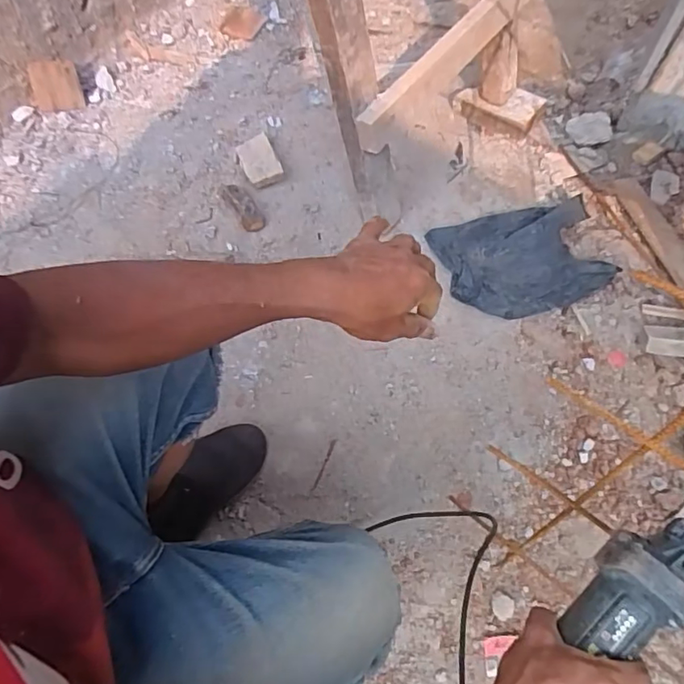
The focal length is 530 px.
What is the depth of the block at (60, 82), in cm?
115.1
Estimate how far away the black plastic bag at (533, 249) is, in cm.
95.2
